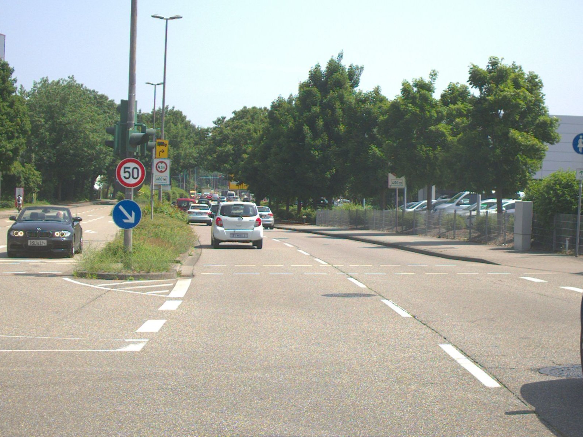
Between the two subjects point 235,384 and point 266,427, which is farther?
point 235,384

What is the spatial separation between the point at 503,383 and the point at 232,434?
3055 millimetres

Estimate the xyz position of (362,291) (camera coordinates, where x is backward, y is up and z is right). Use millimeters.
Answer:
(-20460, -1182, 1159)

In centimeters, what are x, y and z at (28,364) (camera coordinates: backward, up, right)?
(-1136, -132, -239)

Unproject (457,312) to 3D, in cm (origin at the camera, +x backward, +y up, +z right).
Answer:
(-1643, -123, 219)

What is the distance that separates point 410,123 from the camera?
187ft

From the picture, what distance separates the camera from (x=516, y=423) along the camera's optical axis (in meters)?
8.51

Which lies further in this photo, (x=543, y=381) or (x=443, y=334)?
(x=443, y=334)

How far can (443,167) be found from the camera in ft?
182

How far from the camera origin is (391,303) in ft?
58.9

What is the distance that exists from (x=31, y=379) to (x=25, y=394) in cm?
78

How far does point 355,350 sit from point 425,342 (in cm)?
110

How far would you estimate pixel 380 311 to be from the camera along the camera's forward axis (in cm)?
1682

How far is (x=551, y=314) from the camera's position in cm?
1622

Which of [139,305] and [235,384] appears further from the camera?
[139,305]

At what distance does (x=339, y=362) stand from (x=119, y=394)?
261cm

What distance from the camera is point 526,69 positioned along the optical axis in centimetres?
4532

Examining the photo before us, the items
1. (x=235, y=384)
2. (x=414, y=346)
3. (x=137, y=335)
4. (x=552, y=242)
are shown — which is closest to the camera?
(x=235, y=384)

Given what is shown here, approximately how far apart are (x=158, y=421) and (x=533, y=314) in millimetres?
8748

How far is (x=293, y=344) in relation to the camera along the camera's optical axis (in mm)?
13108

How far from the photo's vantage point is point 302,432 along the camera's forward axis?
806cm

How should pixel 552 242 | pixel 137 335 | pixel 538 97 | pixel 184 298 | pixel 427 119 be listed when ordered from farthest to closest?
pixel 427 119 → pixel 538 97 → pixel 552 242 → pixel 184 298 → pixel 137 335

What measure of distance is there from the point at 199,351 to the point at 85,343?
1396 millimetres
